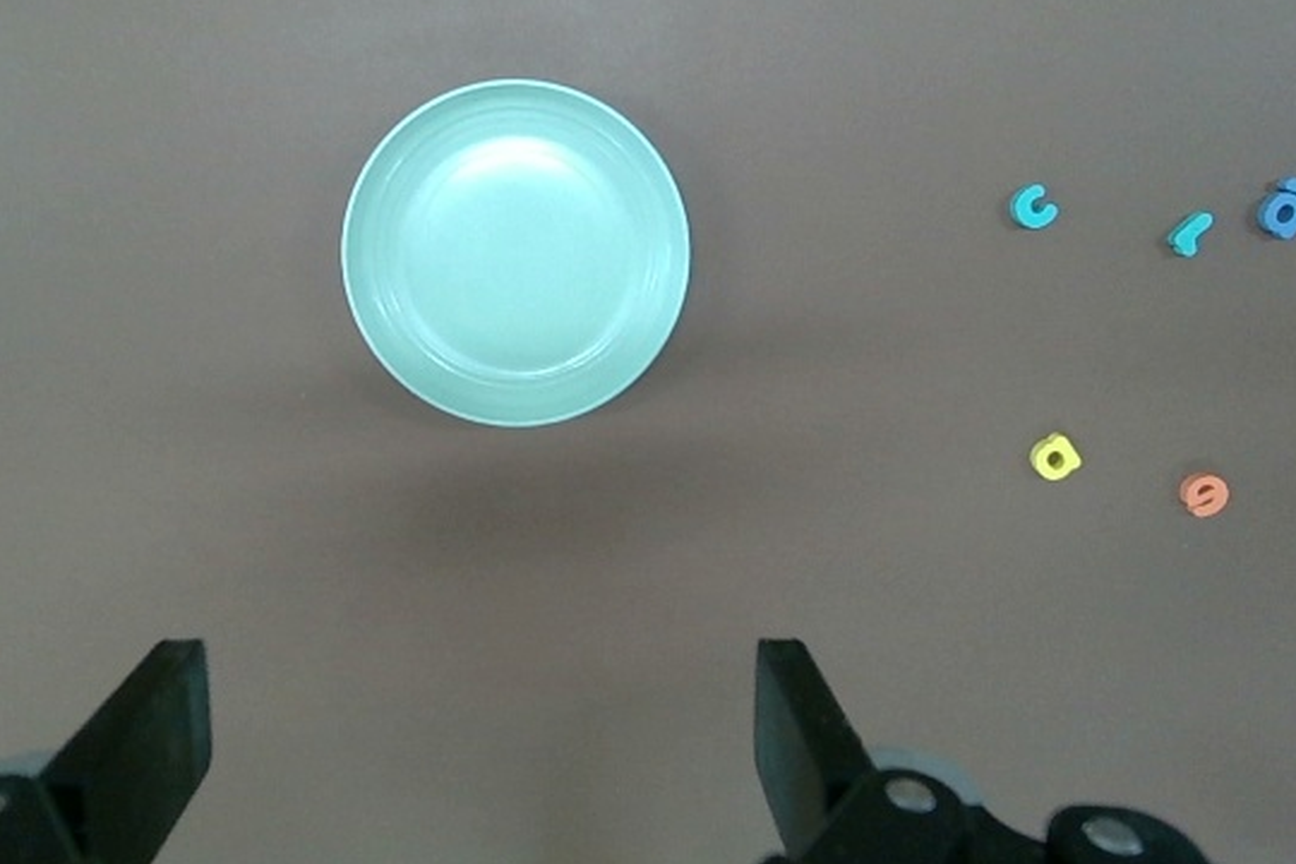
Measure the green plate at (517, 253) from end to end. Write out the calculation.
Real span ≈ 19.8 cm
Endpoints: (342, 253), (690, 253)
Span in the image = 690 − 342 = 348 px
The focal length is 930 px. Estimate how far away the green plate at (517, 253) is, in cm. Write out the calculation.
Depth = focal length × real span / span in the image = 930 × 19.8 / 348 = 52.9 cm
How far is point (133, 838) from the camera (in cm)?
12.4
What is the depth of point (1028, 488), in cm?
57.6
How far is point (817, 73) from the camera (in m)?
0.538
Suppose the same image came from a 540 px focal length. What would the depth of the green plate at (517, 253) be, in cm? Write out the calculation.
Depth = focal length × real span / span in the image = 540 × 19.8 / 348 = 30.7 cm
